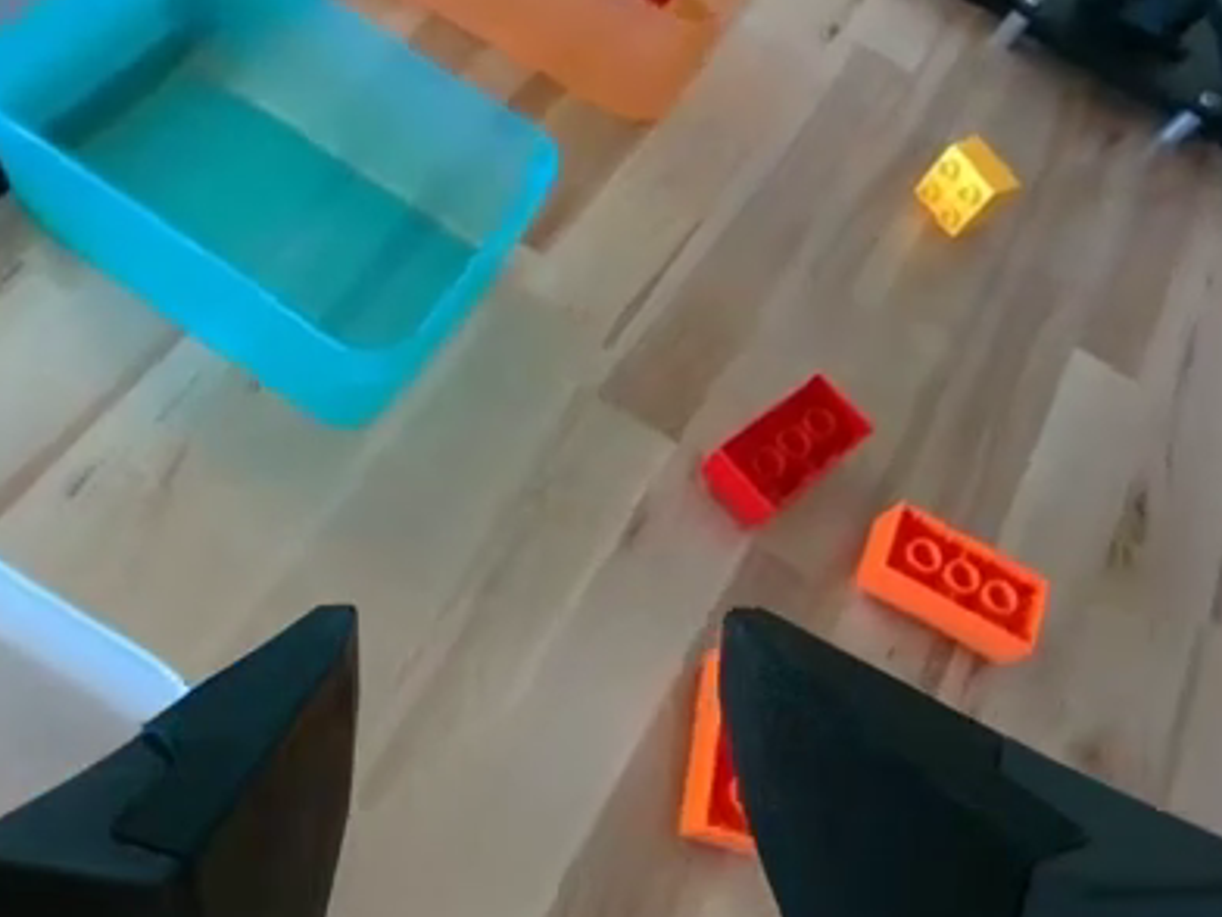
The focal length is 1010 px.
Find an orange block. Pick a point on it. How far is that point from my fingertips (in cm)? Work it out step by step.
Where the fingertips would meet: at (557, 660), depth ≈ 11.0 cm
Orange block: at (939, 572), depth ≈ 38.2 cm
Forward = object depth - fingertip depth = 38.2 - 11.0 = 27.2 cm
Right of the fingertips ≈ 17.1 cm
Down from the fingertips ≈ 1.5 cm
Straight-line distance = √(forward² + right² + down²) = √(27.2² + 17.1² + 1.5²) = 32.2 cm
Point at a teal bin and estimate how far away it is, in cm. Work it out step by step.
Pixel: (282, 176)
Opposite edges: (144, 298), (334, 5)
Apparent size = √((334 - 144)² + (298 - 5)²) = 349 px
Actual size ≈ 13.7 cm
Distance = focal length × actual size / apparent size = 1010 × 13.7 / 349 = 39.6 cm
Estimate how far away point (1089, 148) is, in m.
0.543
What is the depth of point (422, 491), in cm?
37.8
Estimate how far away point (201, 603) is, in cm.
34.4
